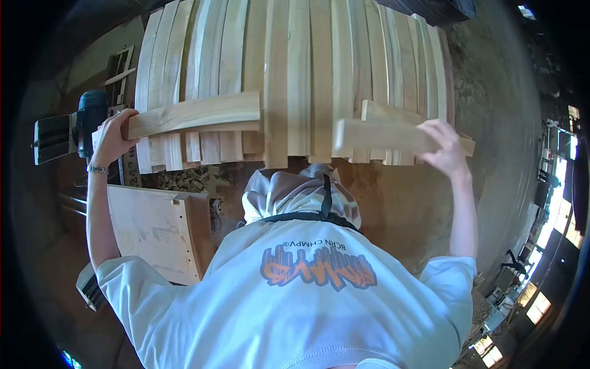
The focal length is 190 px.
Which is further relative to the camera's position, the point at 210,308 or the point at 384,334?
the point at 210,308

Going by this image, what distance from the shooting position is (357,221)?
1.619ft

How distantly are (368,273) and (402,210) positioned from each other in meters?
1.606

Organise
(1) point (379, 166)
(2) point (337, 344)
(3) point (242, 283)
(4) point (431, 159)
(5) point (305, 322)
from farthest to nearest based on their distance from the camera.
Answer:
(1) point (379, 166)
(4) point (431, 159)
(3) point (242, 283)
(5) point (305, 322)
(2) point (337, 344)

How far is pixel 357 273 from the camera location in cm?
26.3

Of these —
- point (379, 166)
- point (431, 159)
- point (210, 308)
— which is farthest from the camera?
point (379, 166)

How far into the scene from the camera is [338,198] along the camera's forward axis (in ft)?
1.590

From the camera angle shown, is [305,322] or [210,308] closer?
[305,322]

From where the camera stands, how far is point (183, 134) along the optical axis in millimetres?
338

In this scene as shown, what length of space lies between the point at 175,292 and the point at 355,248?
321 millimetres

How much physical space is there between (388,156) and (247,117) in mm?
328

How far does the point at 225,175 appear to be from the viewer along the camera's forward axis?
1.315m

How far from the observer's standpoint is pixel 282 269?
0.264 meters

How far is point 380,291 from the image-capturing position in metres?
0.221

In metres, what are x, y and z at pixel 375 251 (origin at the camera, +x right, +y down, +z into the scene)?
(0.149, 0.126, 0.332)

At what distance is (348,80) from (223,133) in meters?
0.287

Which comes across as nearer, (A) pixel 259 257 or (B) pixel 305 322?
(B) pixel 305 322

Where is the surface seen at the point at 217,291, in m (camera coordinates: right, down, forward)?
(-0.116, 0.148, 0.219)

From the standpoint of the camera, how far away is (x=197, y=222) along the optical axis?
1.862 ft

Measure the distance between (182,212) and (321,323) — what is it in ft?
1.742

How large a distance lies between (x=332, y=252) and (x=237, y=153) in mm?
265

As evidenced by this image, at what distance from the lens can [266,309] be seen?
0.588 ft

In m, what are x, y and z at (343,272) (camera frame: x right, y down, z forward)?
(0.068, 0.130, 0.261)
